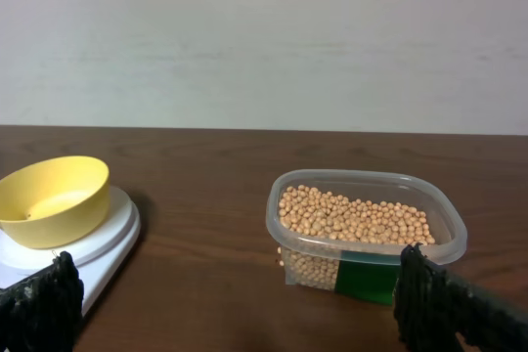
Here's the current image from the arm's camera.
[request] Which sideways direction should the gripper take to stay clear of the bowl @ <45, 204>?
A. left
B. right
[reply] B. right
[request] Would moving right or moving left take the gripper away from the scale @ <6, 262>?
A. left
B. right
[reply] B. right
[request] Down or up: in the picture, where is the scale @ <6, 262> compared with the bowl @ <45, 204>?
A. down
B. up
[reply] A. down
